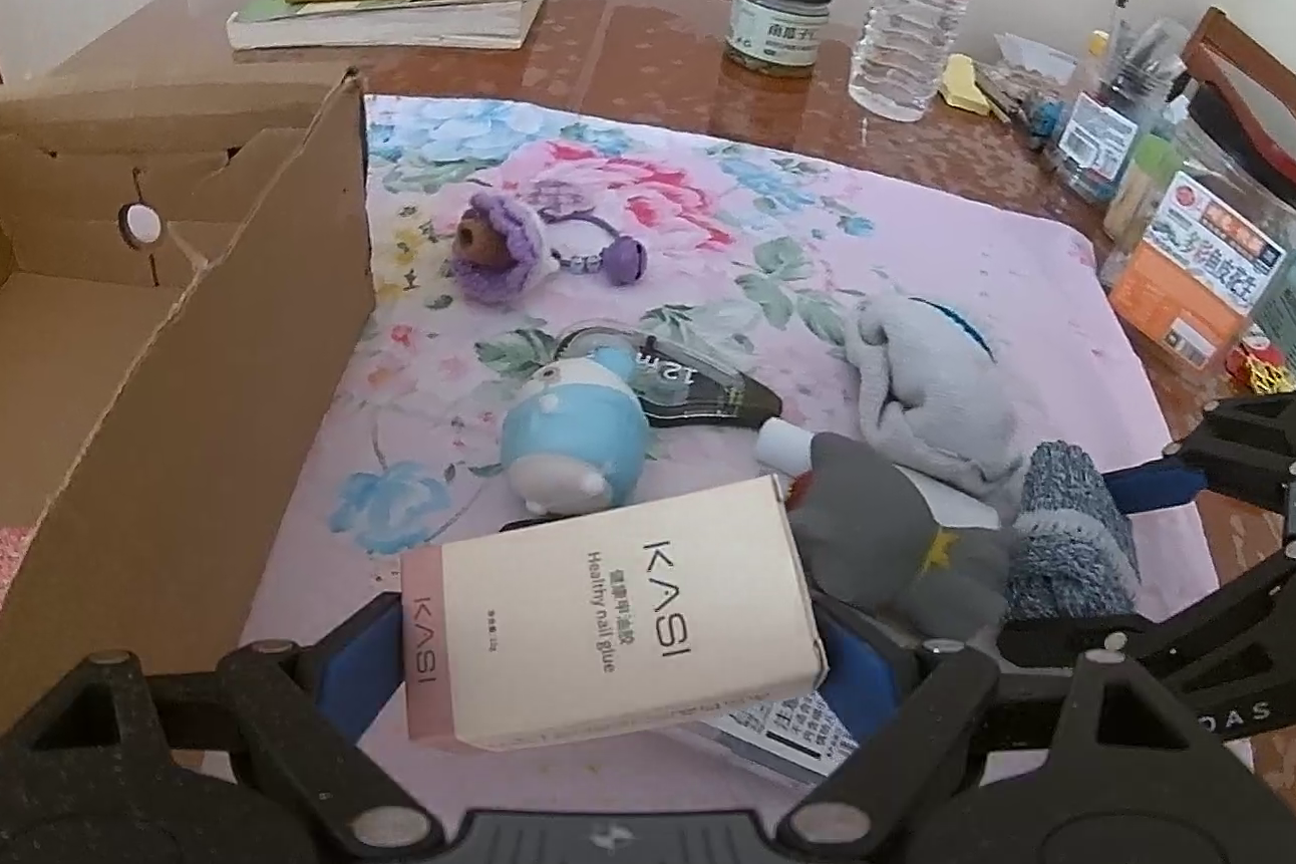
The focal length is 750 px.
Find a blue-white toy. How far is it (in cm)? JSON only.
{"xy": [577, 426], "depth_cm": 21.3}
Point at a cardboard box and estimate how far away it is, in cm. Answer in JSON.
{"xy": [14, 367], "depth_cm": 25.1}
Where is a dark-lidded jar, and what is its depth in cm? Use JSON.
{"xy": [782, 1], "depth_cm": 44.8}
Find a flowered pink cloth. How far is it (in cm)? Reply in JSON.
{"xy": [766, 245], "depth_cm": 34.9}
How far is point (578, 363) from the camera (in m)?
0.23
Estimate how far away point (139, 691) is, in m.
0.07
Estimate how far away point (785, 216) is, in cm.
36.6
